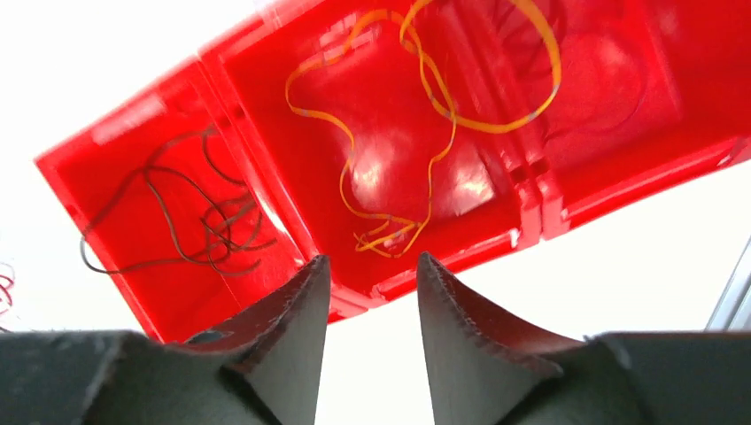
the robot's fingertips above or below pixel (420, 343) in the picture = above
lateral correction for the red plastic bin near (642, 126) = right
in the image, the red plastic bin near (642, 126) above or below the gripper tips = above
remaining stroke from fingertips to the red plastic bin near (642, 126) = 11.4 centimeters
